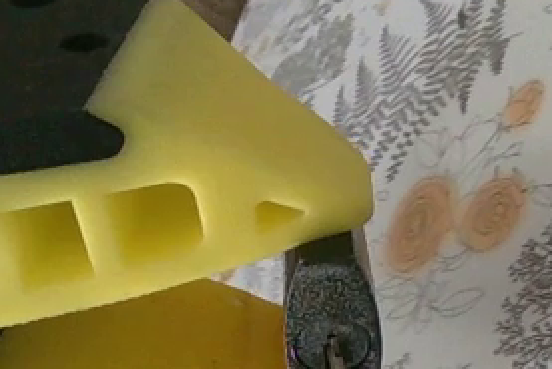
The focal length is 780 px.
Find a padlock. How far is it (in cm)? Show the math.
Position in the image: (333, 318)
Edges: (288, 339), (379, 324)
Span in the image = sqrt((379 - 288)^2 + (339 - 324)^2) = 92 px
True span: about 1.2 cm
Depth = focal length * true span / span in the image = 780 * 1.2 / 92 = 10.2 cm
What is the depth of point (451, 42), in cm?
32.0
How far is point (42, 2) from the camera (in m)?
0.104
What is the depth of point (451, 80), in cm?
30.8
